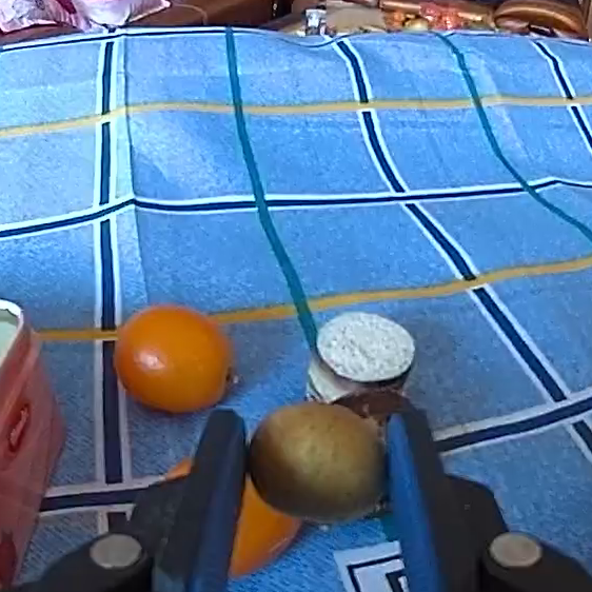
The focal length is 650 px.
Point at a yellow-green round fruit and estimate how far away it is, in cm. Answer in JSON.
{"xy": [313, 460], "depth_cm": 11.4}
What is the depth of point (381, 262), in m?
0.290
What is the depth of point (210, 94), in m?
0.367
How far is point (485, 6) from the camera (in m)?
3.083
